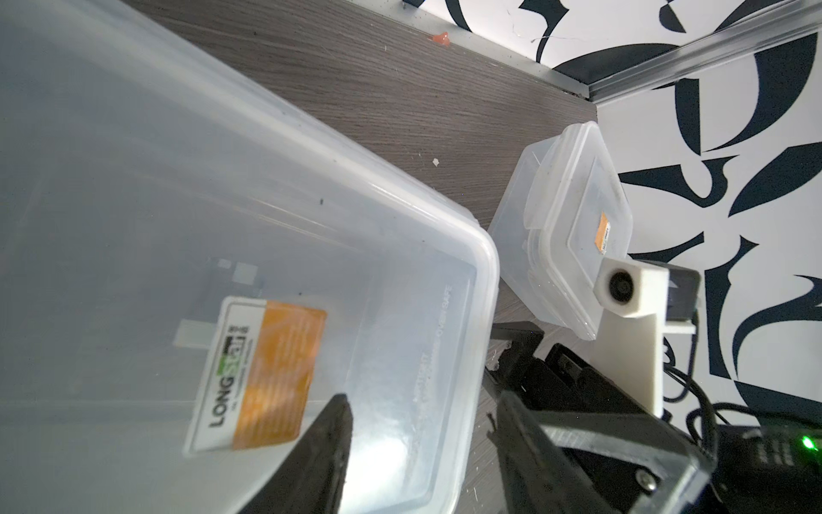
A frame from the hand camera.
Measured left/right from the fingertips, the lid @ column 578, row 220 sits 15.8 centimeters to the right.
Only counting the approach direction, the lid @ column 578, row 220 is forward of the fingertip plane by 20.2 centimeters.
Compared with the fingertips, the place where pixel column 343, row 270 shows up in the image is higher.
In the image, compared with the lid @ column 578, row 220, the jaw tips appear lower.
